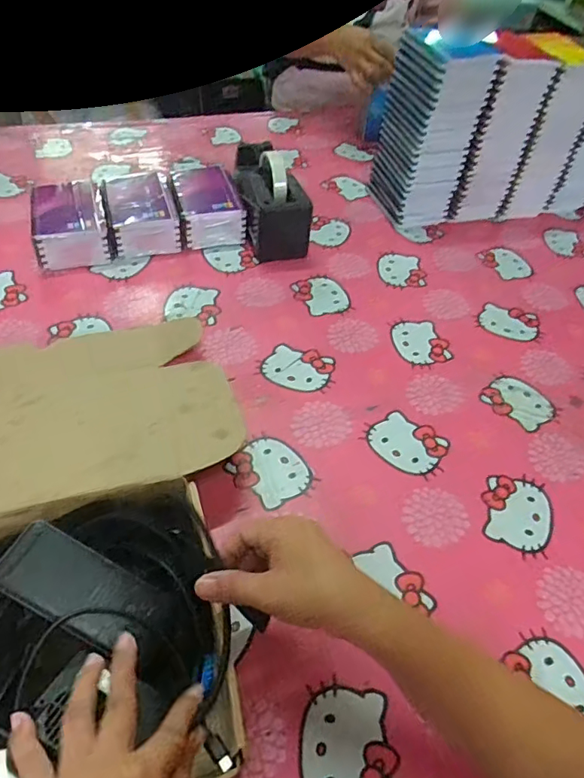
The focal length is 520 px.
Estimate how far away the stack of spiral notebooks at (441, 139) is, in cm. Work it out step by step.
Opposite edges: (450, 45), (399, 227)
Actual size: about 29.4 cm
Size in the image = sqrt((450 - 399)^2 + (227 - 45)^2) = 189 px
Distance = focal length * actual size / size in the image = 520 * 29.4 / 189 = 80.9 cm
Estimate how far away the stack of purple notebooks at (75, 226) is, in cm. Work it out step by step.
Opposite edges: (70, 181), (70, 269)
Actual size: about 12.4 cm
Size in the image = 269 - 181 = 88 px
Distance = focal length * actual size / size in the image = 520 * 12.4 / 88 = 73.3 cm
